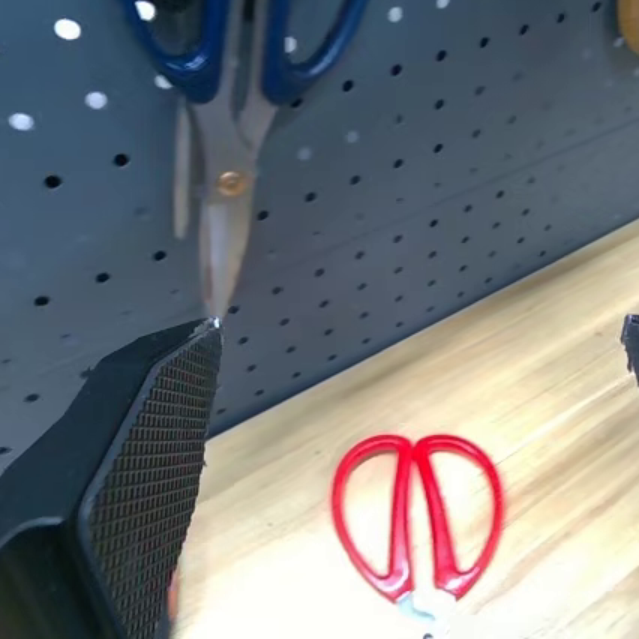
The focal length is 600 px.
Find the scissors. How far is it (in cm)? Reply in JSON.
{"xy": [453, 582], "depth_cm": 27.2}
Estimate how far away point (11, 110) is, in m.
0.185
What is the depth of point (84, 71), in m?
0.188
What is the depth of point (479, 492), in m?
0.306
